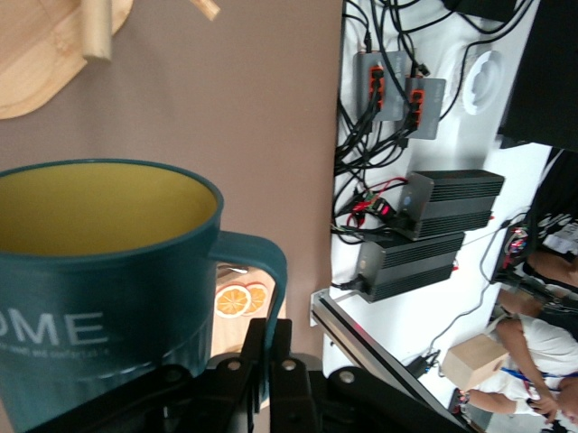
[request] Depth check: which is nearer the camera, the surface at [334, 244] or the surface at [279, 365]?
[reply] the surface at [279, 365]
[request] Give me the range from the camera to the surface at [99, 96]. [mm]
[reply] 346 mm
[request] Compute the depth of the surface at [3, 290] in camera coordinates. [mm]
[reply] 88 mm
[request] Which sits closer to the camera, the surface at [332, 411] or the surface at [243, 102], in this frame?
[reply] the surface at [332, 411]
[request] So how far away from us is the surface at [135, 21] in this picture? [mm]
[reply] 335 mm
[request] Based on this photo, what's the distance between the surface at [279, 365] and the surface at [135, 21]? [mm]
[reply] 357 mm
